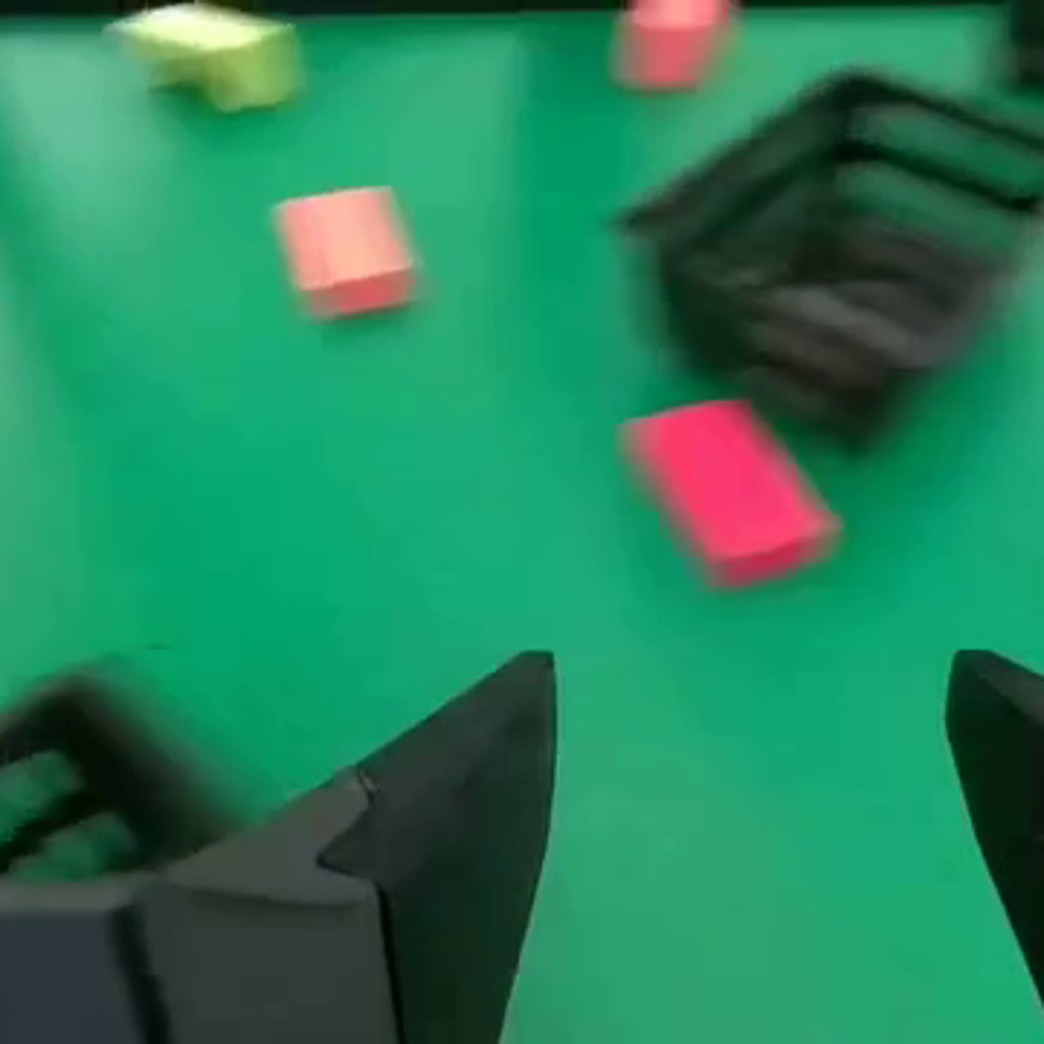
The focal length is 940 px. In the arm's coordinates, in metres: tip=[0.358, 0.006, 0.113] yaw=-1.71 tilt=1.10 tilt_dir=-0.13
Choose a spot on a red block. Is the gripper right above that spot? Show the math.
Red block: at (726, 485)
Going straight down, the gripper lands at: (723, 988)
Offset right in the image ≈ 0.006 m
Offset up in the image ≈ 0.132 m
Image right, in the arm's axes = (cos(yaw), sin(yaw)) = (cos(-1.71), sin(-1.71)) = (-0.139, -0.990)
Image up, in the arm's axes = (-sin(yaw), cos(yaw)) = (0.990, -0.139)
Move = offset right × image right + offset up × image up = 0.006 × (-0.139, -0.990) + 0.132 × (0.990, -0.139) = (0.130, -0.024) m
Target = tip + move = (0.358, 0.006) + (0.130, -0.024) = (0.488, -0.018) m
Distance to move = √(0.130² + (-0.024)²) = 0.132 m
Lined up (within 0.02 m)? 0.132 ≥ 0.02, so no
